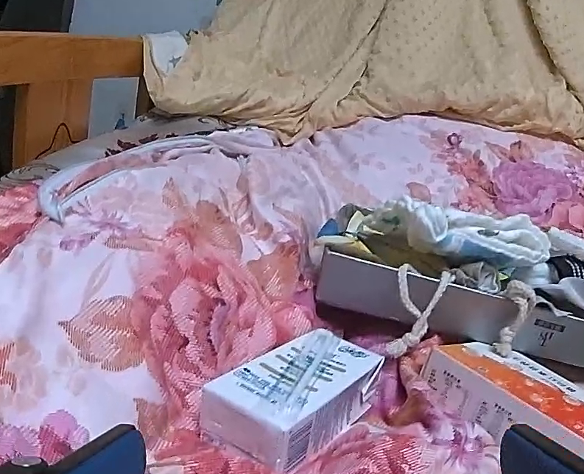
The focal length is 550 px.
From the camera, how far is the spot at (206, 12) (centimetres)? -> 132.8cm.
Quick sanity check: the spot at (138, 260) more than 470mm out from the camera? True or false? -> False.
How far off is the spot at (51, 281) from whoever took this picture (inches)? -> 10.4in.
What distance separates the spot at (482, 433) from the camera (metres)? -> 0.292m.
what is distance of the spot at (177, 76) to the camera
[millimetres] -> 738mm.
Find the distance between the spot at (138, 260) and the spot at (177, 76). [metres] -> 0.505m.
